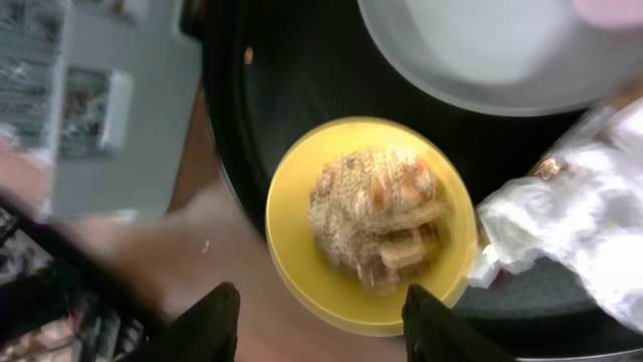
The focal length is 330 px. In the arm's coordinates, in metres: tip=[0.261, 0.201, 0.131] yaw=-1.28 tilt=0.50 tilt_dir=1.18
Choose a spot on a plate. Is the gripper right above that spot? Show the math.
Plate: pixel (503, 50)
Going straight down, the gripper lands at: (394, 215)
Error right in the picture ≈ 0.056 m
Error up in the picture ≈ 0.098 m
Picture right, in the arm's axes = (cos(yaw), sin(yaw)) = (cos(-1.28), sin(-1.28)) = (0.287, -0.958)
Picture up, in the arm's axes = (-sin(yaw), cos(yaw)) = (0.958, 0.287)
Move = error right × picture right + error up × picture up = 0.056 × (0.287, -0.958) + 0.098 × (0.958, 0.287) = (0.110, -0.026) m
Target = tip + move = (0.261, 0.201) + (0.110, -0.026) = (0.371, 0.175) m
Distance to move = √(0.110² + (-0.026)²) = 0.113 m
Lined up (within 0.02 m)? 0.113 ≥ 0.02, so no
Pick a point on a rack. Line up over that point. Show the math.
Rack: pixel (90, 101)
Going straight down, the gripper lands at: (394, 215)
Error right in the picture ≈ -0.193 m
Error up in the picture ≈ 0.071 m
Picture right, in the arm's axes = (cos(yaw), sin(yaw)) = (cos(-1.28), sin(-1.28)) = (0.287, -0.958)
Picture up, in the arm's axes = (-sin(yaw), cos(yaw)) = (0.958, 0.287)
Move = error right × picture right + error up × picture up = -0.193 × (0.287, -0.958) + 0.071 × (0.958, 0.287) = (0.013, 0.205) m
Target = tip + move = (0.261, 0.201) + (0.013, 0.205) = (0.274, 0.406) m
Distance to move = √(0.013² + 0.205²) = 0.205 m
Lined up before the move (within 0.02 m)? 0.205 ≥ 0.02, so no
